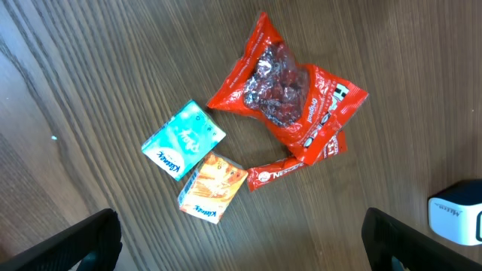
The gap between the jaw tips and the red snack bag at x=305, y=102 is about 20.4 centimeters.
